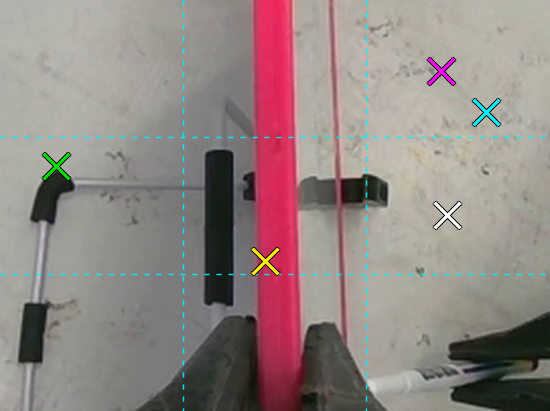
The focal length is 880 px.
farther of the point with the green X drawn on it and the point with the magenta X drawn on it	point with the magenta X drawn on it
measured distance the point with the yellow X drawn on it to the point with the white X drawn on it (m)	0.371
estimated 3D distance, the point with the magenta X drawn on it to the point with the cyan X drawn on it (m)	0.036
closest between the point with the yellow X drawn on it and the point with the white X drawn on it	point with the yellow X drawn on it
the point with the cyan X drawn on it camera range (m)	0.513
